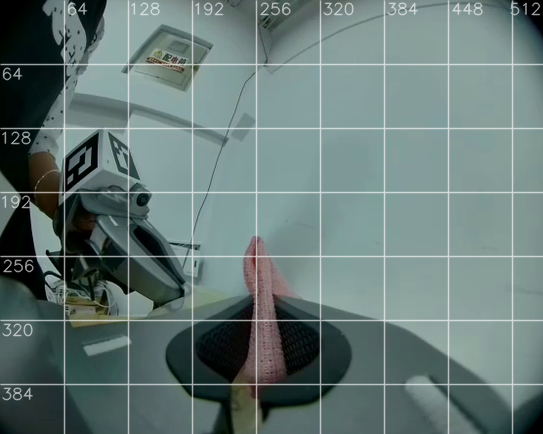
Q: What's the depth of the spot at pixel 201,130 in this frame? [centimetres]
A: Around 86.1 cm
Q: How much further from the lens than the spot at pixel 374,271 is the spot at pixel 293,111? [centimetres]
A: Around 33.3 cm
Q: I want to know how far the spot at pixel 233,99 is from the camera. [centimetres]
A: Around 91.4 cm
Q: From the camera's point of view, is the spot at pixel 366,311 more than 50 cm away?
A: No
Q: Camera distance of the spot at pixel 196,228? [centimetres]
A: Around 97.5 cm
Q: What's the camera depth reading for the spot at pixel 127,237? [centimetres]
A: Around 9.5 cm
